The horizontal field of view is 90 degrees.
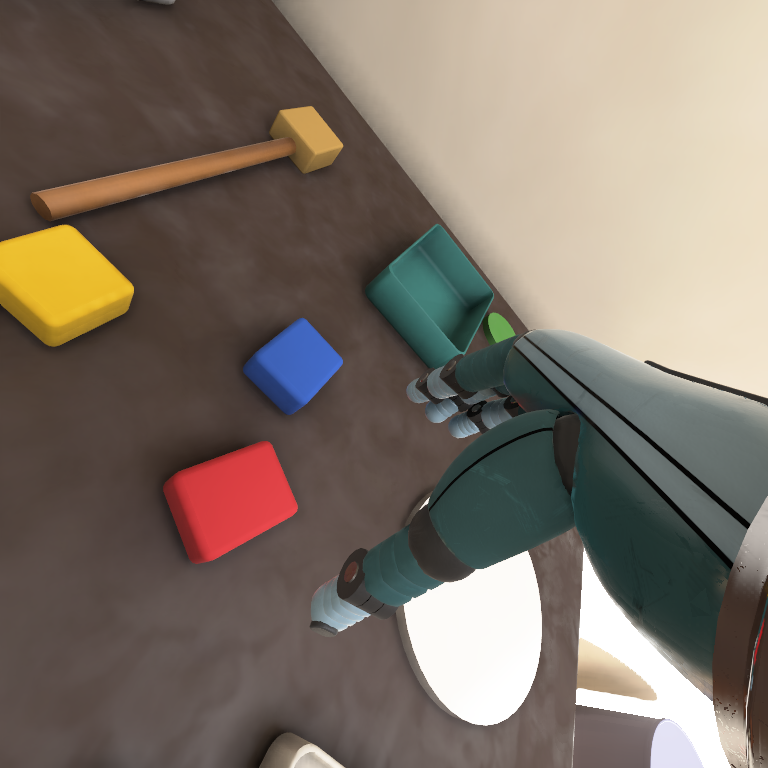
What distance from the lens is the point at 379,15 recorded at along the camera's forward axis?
1.666 ft

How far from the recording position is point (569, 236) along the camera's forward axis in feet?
1.851

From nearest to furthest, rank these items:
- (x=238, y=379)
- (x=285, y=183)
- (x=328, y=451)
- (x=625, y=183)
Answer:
(x=238, y=379), (x=328, y=451), (x=285, y=183), (x=625, y=183)

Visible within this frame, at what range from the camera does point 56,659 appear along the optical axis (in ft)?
0.553

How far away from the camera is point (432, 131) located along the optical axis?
56.0cm

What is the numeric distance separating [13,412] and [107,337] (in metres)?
0.061

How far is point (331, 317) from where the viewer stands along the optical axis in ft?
1.180

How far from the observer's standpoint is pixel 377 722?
0.801 feet

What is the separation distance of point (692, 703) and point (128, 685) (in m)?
1.626

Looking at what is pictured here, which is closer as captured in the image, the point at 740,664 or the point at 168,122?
the point at 740,664

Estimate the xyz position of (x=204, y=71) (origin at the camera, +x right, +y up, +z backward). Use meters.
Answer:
(-0.179, 0.312, -0.381)

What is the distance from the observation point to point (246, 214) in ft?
1.123

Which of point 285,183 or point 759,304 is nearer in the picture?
point 285,183

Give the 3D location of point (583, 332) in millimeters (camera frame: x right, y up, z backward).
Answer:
(333, 86, -637)

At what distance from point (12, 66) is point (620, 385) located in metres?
0.412

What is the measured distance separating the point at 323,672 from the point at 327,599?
0.563ft

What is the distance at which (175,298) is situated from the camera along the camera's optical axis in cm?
26.9

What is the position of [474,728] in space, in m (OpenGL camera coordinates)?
(0.068, -0.258, -0.287)

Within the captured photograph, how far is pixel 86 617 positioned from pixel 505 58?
0.667m

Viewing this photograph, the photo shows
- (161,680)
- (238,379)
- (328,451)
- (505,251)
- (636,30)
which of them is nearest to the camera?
(161,680)

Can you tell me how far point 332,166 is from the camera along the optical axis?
18.12 inches

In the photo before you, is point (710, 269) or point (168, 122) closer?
point (168, 122)

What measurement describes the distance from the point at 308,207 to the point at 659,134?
43.2 cm
